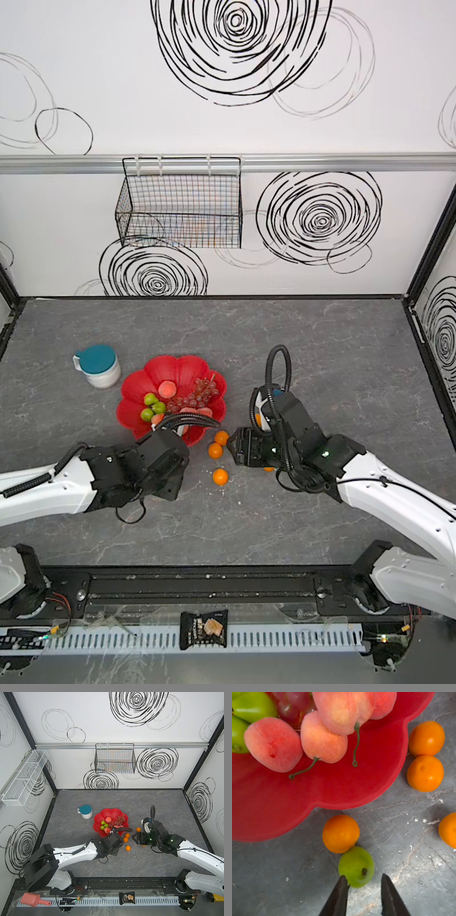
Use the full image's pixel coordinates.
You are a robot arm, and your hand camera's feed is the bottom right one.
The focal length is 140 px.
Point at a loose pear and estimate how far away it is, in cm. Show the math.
Position in the image: (356, 867)
Edge pixels: (344, 853), (370, 880)
Apparent size = √((370 − 344)² + (880 − 853)²) = 37 px
Physical size ≈ 3.0 cm
Distance = focal length × physical size ÷ apparent size = 140 × 3.0 ÷ 37 = 11.4 cm
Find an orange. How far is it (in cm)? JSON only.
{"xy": [341, 833], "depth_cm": 11.7}
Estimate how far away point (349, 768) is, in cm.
13.3
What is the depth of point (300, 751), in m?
0.13
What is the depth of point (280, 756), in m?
0.12
